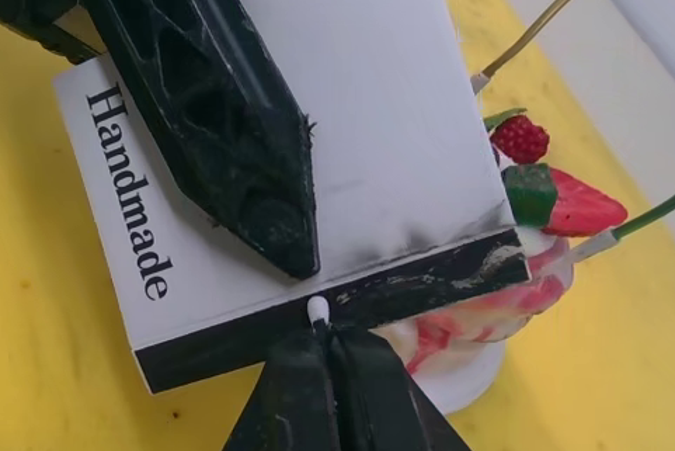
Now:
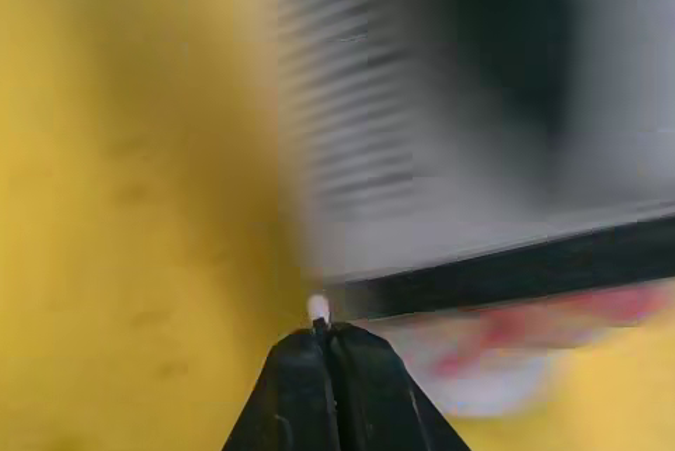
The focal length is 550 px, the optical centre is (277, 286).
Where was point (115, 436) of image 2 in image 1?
out of view
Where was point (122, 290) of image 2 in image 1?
[85, 374]
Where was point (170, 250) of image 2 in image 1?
[119, 335]
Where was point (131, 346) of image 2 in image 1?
[98, 417]
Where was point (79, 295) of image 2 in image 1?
[50, 384]
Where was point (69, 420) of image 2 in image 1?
out of view
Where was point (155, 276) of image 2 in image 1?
[110, 357]
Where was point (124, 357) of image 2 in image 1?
[94, 427]
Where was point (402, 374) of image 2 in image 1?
on the gripper
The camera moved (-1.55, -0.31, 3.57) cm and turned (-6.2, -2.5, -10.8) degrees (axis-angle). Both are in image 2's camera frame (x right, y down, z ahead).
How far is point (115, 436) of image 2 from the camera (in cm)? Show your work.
Match in image 1: out of view, so can't triangulate
Depth ≈ 12.5 cm
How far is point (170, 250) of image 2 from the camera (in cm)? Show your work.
Match in image 1: (119, 335)
Lens distortion: small
Without the rotation = (119, 335) rotated by (6.2, 2.5, 10.8) degrees = (144, 248)
Shift in x = 144 − 170 = -26 px
Pixels from centre = 144 − 277 = -133 px
Depth = (focal length × move right − pixels from centre × move ahead) / shift = (550 × (-1.55) − (-133) × 3.57) / (-26) = (-852.5 − (-474.81)) / (-26) = -377.69 / (-26) = 14.5 cm
